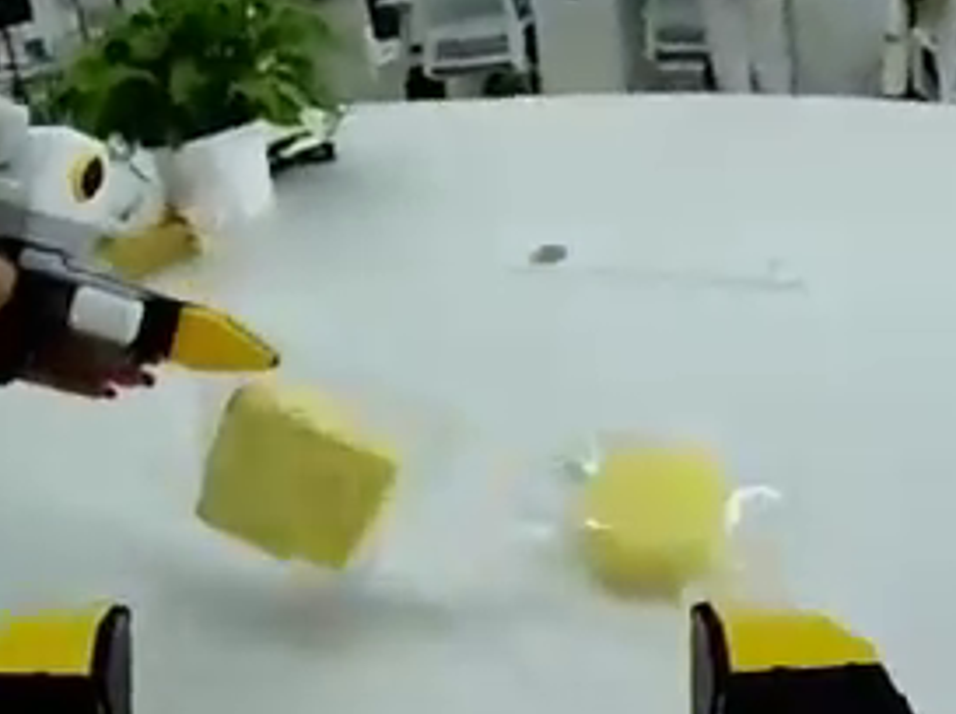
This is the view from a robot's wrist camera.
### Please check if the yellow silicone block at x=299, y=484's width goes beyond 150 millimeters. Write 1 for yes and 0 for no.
0

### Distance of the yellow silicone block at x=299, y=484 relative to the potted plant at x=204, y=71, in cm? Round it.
62 centimeters

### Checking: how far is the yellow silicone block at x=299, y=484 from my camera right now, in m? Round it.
0.35 meters

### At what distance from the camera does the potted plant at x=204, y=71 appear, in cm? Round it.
82 centimeters

